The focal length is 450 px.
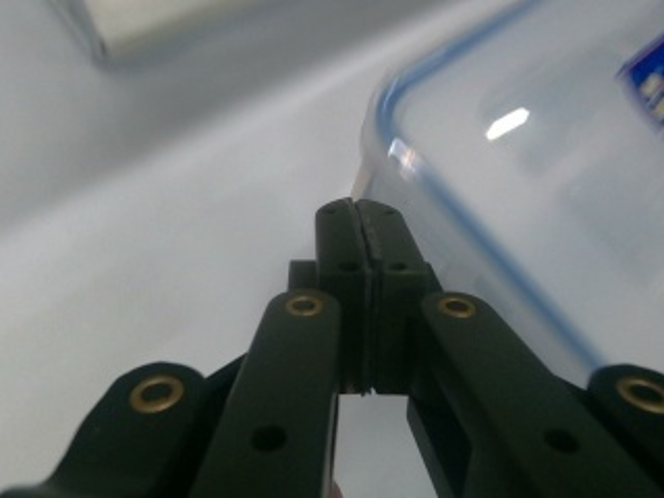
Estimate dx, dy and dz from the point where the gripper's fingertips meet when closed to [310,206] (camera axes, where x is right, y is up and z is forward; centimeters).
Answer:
(-1.7, 2.3, 6.3)

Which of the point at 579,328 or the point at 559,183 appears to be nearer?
the point at 579,328

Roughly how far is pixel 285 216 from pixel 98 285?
0.230 ft

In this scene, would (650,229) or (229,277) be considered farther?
(650,229)

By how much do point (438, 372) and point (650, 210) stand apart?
180 millimetres

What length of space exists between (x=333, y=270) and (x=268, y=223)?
8.8 centimetres

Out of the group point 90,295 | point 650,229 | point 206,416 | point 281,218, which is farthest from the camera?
point 650,229

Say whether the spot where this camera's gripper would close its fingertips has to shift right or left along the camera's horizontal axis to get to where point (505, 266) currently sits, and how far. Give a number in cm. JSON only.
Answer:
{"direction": "right", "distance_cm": 5.8}

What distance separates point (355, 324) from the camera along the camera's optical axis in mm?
86

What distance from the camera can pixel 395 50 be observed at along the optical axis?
0.702ft

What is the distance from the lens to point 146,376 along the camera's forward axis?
0.063 meters

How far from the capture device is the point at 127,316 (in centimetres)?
15.0

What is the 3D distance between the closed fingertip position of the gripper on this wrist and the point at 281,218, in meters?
0.068

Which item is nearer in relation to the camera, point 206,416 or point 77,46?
point 206,416

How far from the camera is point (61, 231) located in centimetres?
15.7

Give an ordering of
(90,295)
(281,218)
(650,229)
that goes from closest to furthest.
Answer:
(90,295)
(281,218)
(650,229)

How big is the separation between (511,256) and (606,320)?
43 mm

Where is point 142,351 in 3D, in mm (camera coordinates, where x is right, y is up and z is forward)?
(-63, -34, 147)

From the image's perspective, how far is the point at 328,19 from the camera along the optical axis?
0.214 m

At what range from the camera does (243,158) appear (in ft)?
0.589

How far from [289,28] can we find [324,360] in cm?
18.8

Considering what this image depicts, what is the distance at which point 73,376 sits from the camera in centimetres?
14.0

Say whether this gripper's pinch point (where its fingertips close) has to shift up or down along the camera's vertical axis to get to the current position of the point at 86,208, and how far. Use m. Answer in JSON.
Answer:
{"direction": "up", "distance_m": 0.021}

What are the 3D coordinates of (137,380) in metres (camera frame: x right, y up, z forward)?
(-0.027, -0.019, 0.062)

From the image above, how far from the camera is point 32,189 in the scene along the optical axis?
16.1 centimetres

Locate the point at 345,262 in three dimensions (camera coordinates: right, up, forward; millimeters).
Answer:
(3, -3, 89)
